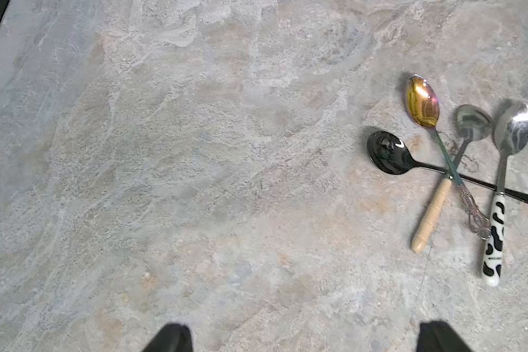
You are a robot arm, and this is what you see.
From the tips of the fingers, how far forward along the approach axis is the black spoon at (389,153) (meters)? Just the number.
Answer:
0.246
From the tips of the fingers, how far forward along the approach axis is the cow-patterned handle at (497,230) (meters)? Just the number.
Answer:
0.202
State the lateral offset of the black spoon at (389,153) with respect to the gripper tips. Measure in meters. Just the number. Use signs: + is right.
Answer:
0.082
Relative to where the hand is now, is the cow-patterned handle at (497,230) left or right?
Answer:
right
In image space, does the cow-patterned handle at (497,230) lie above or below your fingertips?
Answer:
above
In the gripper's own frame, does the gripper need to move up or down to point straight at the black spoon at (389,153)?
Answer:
down
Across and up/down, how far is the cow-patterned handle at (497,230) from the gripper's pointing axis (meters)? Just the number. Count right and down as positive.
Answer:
0.179, 0.140
